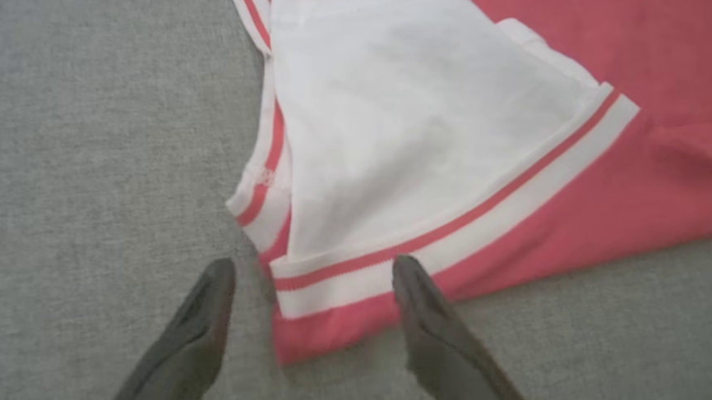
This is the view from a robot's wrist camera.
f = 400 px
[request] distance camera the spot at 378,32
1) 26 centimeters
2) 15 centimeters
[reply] 2)
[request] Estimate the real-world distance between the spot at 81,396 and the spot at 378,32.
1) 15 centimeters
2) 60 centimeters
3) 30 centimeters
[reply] 1)
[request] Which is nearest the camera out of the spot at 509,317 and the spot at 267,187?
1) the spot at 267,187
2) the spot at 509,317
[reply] 1)
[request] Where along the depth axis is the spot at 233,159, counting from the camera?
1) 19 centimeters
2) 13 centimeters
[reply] 2)
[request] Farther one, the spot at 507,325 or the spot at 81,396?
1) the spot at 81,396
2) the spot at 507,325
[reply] 2)
